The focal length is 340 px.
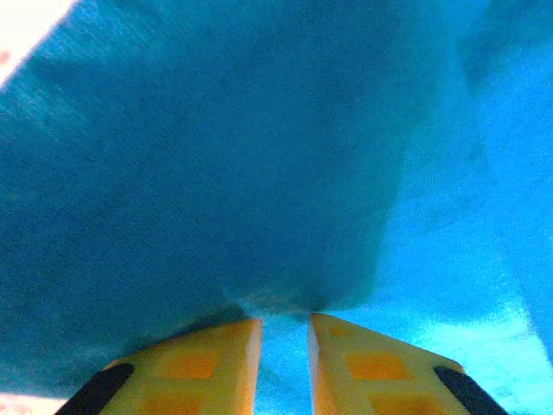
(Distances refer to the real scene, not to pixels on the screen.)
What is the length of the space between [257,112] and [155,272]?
0.132ft

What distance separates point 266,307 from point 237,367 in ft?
0.08

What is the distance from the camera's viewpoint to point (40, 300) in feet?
0.22

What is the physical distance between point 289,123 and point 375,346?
5.0 centimetres

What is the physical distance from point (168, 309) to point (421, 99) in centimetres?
7.4

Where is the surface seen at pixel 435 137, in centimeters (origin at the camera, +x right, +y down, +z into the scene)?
(3.7, -1.6, 7.8)

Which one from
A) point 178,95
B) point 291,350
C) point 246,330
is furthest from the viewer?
point 291,350

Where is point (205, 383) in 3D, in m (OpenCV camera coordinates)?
(-0.012, 0.031, 0.058)

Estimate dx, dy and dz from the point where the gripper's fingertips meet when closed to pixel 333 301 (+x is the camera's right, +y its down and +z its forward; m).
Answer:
(0.015, -0.008, 0.002)

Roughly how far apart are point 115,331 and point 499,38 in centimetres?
10.5

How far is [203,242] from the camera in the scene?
0.239ft

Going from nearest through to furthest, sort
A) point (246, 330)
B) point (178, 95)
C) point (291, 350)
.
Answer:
1. point (178, 95)
2. point (246, 330)
3. point (291, 350)

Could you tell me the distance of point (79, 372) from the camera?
0.256 feet

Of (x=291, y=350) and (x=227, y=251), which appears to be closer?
(x=227, y=251)

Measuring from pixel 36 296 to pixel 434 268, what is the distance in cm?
10.1

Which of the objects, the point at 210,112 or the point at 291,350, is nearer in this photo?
the point at 210,112

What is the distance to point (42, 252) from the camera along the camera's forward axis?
0.204 feet

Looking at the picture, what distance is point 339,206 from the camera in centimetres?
8.0

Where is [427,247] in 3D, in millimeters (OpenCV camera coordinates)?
(43, 12, 95)

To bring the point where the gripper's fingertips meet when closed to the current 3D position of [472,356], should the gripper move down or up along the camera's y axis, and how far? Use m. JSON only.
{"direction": "down", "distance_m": 0.026}

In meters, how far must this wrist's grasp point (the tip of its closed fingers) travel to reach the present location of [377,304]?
0.03

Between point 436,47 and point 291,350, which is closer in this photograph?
point 436,47

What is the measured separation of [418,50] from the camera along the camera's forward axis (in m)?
0.07

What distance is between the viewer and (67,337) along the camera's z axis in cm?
7.3

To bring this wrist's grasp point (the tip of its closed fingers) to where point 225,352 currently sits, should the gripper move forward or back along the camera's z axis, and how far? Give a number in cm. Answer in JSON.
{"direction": "back", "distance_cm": 2.5}

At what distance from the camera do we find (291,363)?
0.341 ft

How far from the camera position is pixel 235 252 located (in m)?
0.08
